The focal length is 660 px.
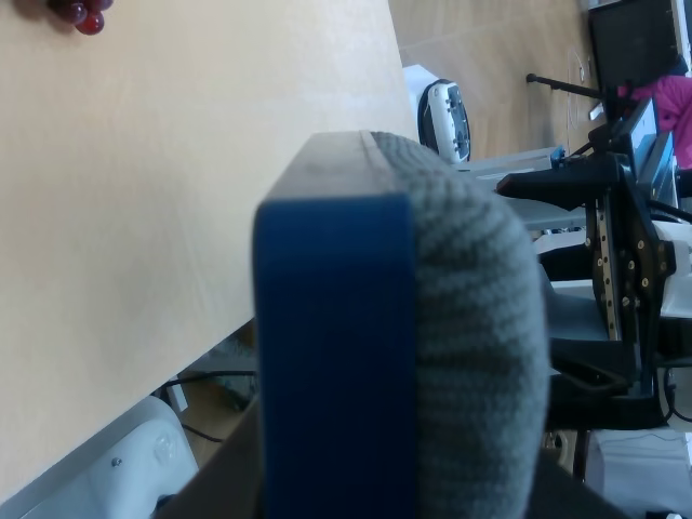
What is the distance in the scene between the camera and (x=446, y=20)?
2629mm

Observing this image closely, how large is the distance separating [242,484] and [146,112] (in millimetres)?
431

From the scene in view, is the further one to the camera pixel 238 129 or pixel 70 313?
pixel 238 129

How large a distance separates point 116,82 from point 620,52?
13.582ft

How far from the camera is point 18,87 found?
38.9 cm

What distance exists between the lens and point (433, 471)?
0.071 metres

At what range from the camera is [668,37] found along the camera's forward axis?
382.2 cm

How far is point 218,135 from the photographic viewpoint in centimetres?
53.1

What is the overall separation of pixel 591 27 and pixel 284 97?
3956 mm

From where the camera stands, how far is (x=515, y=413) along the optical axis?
0.069 m

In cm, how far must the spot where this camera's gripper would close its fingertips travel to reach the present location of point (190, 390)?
140.1

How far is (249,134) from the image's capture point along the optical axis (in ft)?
1.851

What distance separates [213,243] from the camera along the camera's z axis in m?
0.517

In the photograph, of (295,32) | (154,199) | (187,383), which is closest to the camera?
(154,199)

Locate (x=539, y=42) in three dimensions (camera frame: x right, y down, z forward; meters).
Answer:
(1.065, -1.223, 3.731)

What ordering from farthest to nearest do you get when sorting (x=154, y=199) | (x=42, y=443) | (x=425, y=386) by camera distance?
(x=154, y=199)
(x=42, y=443)
(x=425, y=386)

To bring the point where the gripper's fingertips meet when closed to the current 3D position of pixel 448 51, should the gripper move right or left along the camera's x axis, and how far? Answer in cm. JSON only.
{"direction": "right", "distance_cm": 38.9}

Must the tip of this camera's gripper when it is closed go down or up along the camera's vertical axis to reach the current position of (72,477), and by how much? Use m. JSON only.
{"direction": "down", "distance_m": 0.164}

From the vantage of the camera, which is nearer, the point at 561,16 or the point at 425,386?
the point at 425,386

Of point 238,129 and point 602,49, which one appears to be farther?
point 602,49

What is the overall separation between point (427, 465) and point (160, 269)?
424mm

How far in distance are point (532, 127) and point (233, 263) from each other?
3264 millimetres

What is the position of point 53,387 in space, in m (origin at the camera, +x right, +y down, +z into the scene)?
(-0.175, 0.075, 0.394)

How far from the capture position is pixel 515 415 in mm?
69

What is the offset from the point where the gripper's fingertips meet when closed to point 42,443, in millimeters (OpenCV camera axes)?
(-181, 79, 266)

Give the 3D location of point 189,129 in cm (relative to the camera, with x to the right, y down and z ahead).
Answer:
(-12.1, -10.0, 50.5)

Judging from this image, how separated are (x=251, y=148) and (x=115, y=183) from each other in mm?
149
